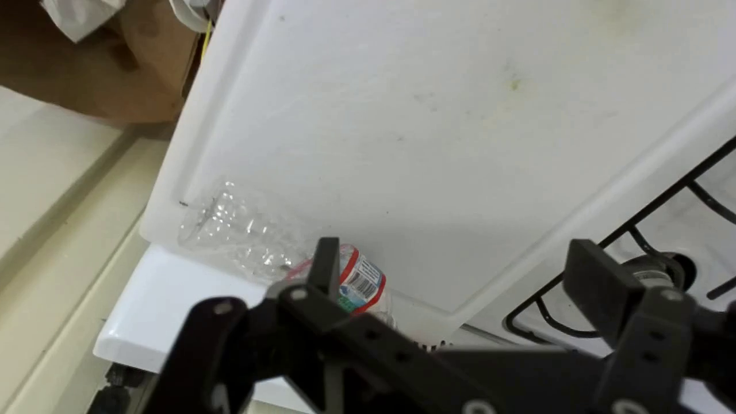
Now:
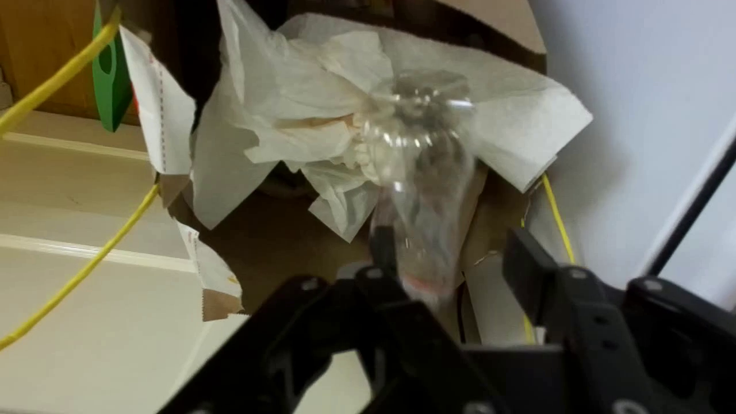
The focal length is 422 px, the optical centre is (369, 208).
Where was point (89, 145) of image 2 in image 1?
out of view
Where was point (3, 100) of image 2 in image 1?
out of view
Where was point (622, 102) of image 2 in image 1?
out of view
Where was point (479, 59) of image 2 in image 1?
out of view
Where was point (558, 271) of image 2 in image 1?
on the gripper
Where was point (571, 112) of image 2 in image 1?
out of view
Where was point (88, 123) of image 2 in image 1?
out of view
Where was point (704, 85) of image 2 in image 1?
out of view
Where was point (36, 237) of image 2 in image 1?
out of view
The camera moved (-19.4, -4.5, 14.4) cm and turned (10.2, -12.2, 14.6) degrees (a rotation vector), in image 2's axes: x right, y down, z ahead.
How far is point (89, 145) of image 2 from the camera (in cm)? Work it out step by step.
Match in image 1: out of view, so can't triangulate
Depth ~ 98.2 cm
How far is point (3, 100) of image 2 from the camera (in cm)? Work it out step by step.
Match in image 1: out of view, so can't triangulate
Depth ~ 106.5 cm
